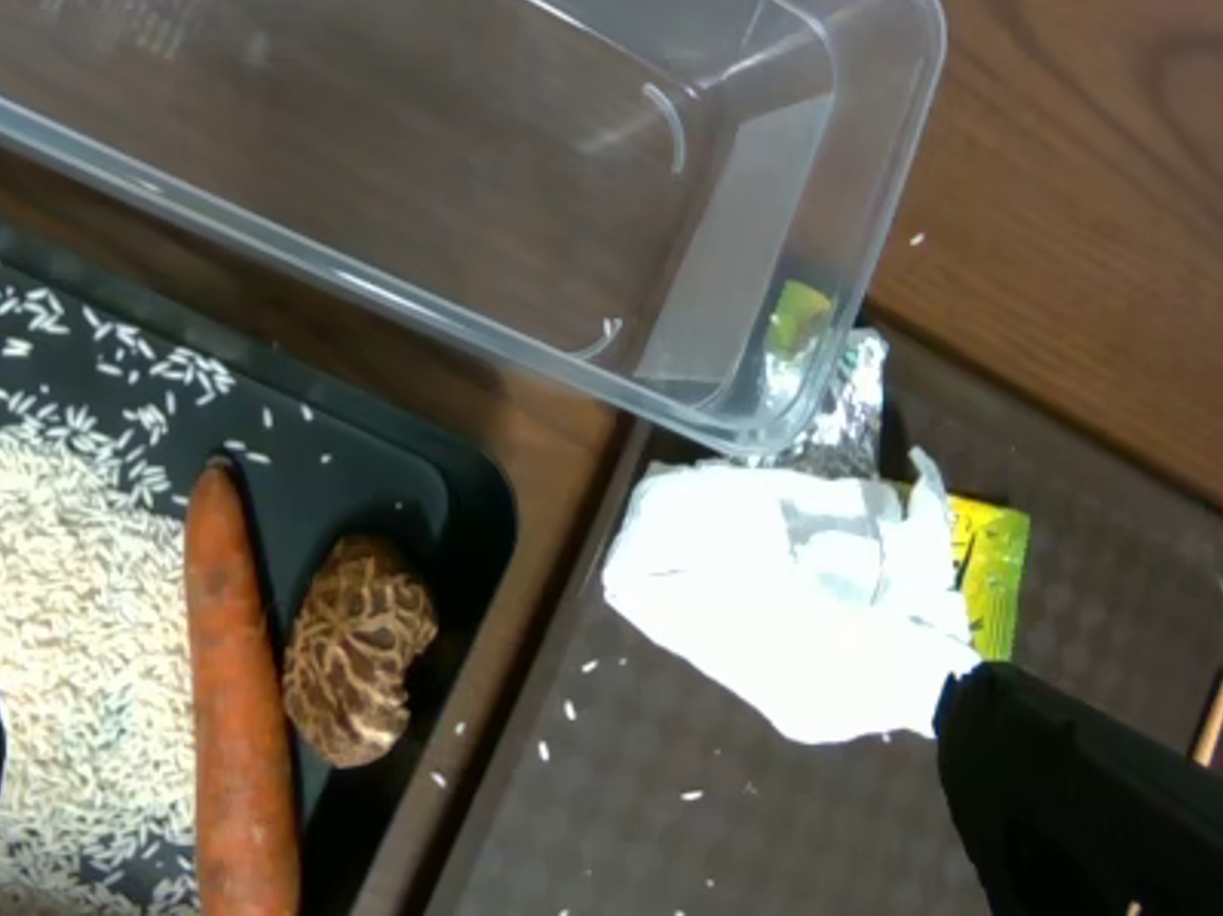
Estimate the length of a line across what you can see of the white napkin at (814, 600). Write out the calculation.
Physical span ≈ 10.7 cm
Endpoints: (625, 614), (958, 591)
Apparent span = √((958 - 625)² + (614 - 591)²) = 334 px
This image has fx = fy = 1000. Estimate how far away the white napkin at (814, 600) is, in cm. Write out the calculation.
Depth = focal length × physical span / apparent span = 1000 × 10.7 / 334 = 32.0 cm
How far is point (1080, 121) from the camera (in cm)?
38.5
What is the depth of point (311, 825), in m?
0.297
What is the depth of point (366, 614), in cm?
27.7
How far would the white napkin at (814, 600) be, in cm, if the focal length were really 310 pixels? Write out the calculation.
Depth = focal length × physical span / apparent span = 310 × 10.7 / 334 = 9.9 cm
